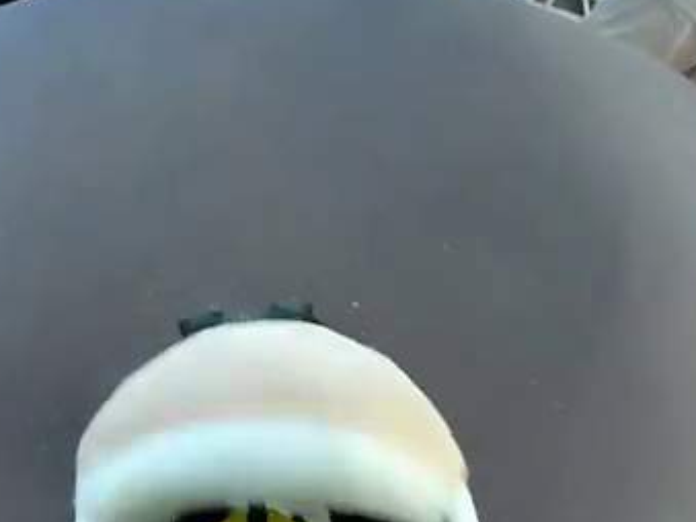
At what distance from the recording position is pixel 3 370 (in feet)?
0.433

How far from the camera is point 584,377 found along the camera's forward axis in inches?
7.04

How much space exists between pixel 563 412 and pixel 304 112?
7.15 inches

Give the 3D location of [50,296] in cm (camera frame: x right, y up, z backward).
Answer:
(-12.1, -1.0, -14.8)

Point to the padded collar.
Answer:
(263,409)

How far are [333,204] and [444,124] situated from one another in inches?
3.20

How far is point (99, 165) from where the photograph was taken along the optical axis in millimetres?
175

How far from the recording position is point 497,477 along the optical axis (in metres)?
0.154

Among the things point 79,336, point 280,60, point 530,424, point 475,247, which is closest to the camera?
point 79,336

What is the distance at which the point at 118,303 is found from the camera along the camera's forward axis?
0.500 ft

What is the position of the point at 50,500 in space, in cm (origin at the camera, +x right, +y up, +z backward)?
(-11.1, -8.8, -11.7)

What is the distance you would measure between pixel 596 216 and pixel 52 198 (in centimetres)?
27.8

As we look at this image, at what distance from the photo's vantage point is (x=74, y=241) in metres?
0.159

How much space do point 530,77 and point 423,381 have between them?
0.704 ft

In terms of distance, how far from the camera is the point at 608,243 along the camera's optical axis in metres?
0.212

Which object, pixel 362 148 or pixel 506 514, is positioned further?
pixel 362 148

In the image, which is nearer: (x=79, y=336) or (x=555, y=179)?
(x=79, y=336)

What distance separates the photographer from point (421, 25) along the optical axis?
0.826ft
